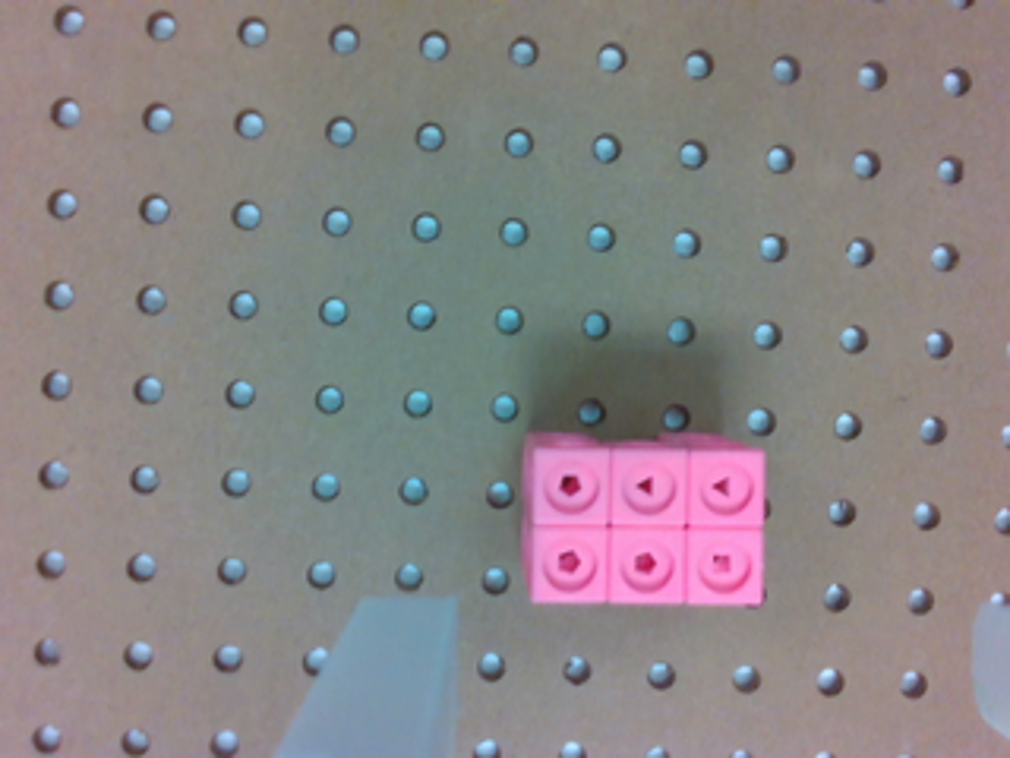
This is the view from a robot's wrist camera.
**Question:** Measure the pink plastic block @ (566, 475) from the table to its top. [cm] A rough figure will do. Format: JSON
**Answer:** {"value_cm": 4}

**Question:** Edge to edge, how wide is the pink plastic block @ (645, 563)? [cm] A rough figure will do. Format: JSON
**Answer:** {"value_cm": 2}

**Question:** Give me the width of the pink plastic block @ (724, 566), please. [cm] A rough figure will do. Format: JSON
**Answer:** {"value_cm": 2}

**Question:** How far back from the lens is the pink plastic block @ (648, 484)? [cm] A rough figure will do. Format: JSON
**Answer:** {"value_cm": 25}

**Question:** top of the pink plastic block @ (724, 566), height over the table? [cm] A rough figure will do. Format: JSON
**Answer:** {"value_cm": 4}

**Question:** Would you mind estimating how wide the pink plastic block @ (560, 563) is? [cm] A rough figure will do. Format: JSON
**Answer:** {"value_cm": 2}

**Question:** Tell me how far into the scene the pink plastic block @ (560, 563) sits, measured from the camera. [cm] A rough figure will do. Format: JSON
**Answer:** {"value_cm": 25}

